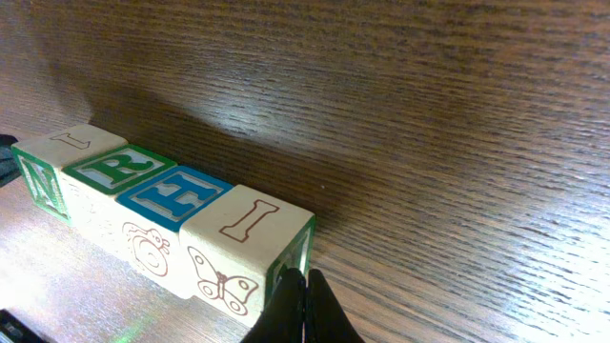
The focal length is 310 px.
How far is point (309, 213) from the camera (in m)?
0.100
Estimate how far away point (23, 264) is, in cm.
30.0
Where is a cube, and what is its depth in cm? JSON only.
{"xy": [246, 236], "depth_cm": 8.8}
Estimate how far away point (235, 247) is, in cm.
8.4
